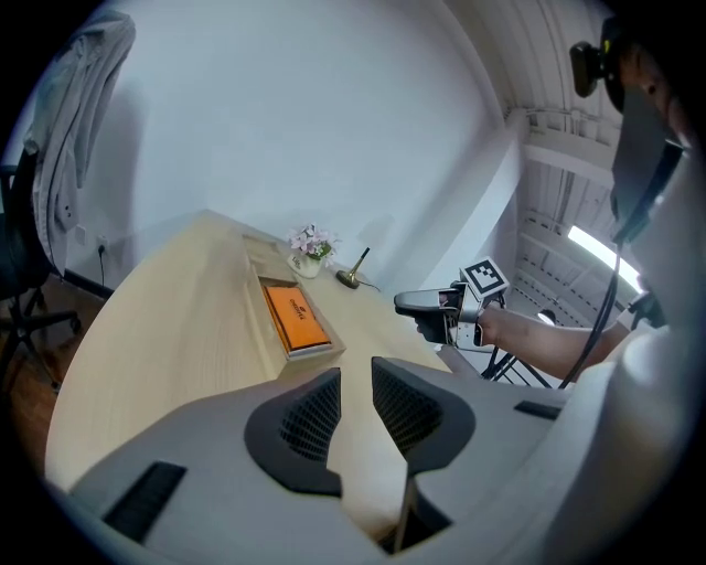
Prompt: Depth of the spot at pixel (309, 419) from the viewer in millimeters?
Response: 69mm

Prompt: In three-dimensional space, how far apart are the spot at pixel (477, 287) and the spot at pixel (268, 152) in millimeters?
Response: 863mm

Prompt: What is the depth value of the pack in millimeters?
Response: 264mm

